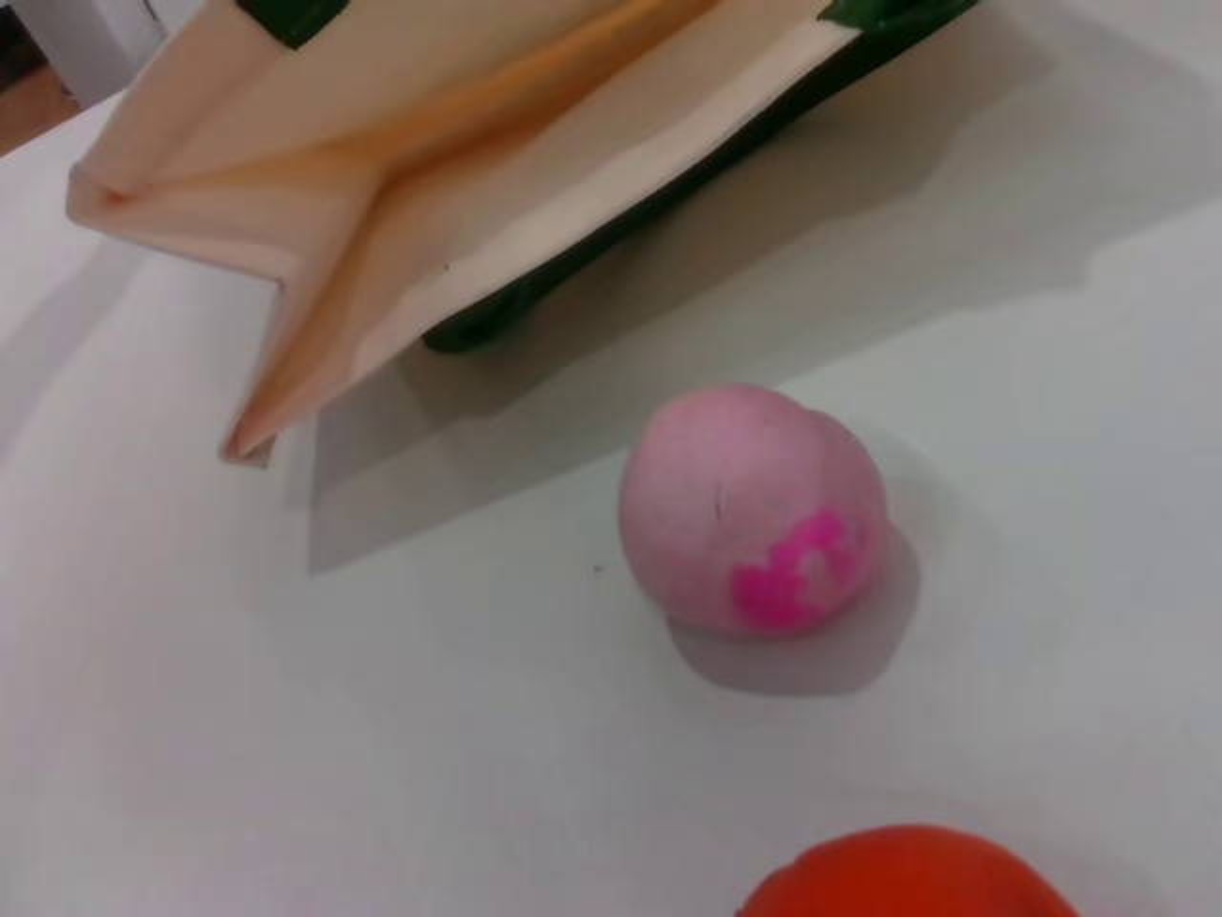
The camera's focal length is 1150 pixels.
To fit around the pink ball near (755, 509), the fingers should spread 6 cm.
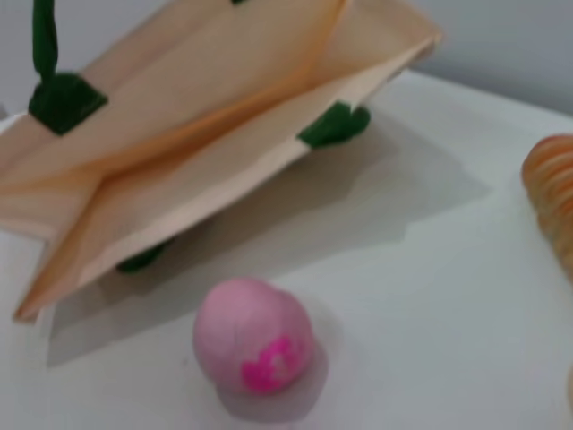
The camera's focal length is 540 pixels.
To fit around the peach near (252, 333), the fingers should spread 6 cm.
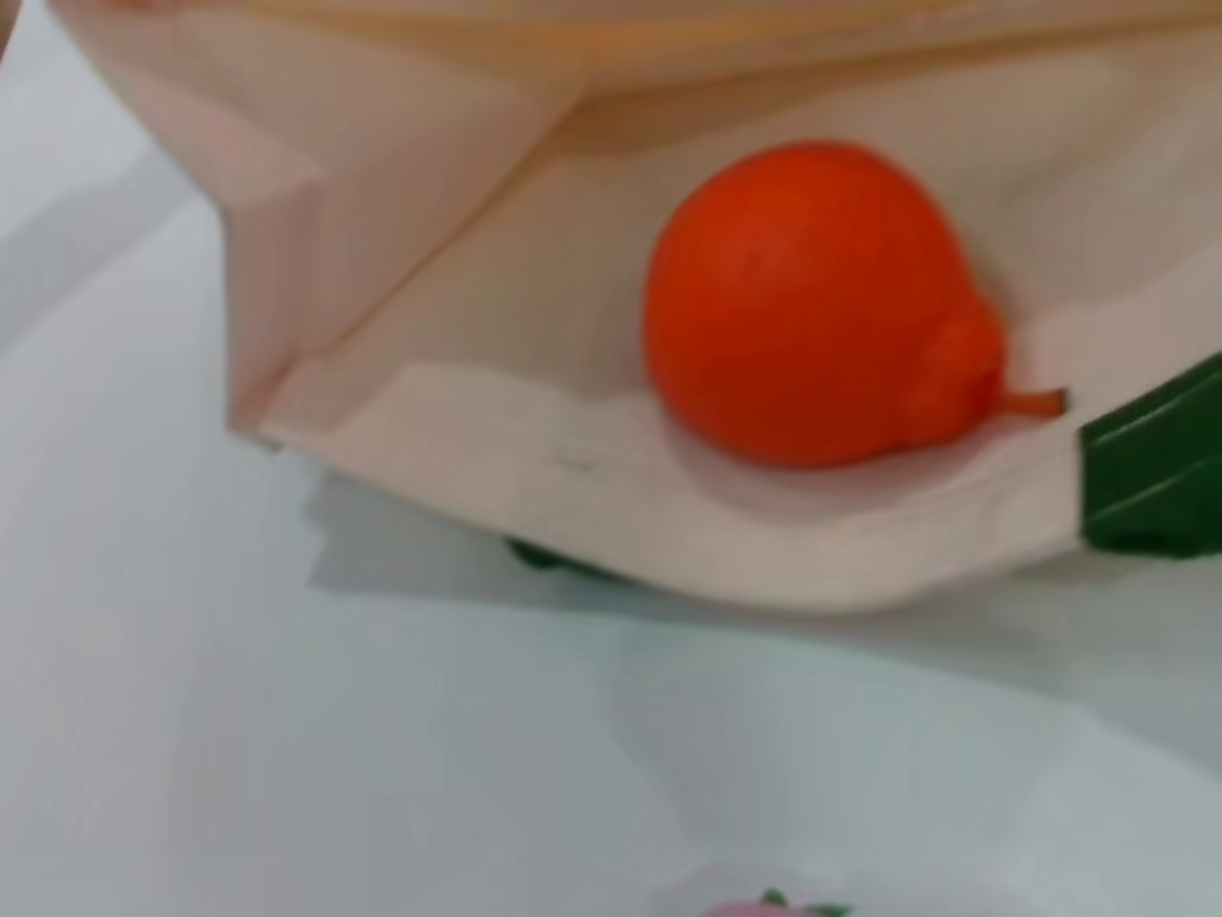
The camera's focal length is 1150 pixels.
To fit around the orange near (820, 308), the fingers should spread 8 cm.
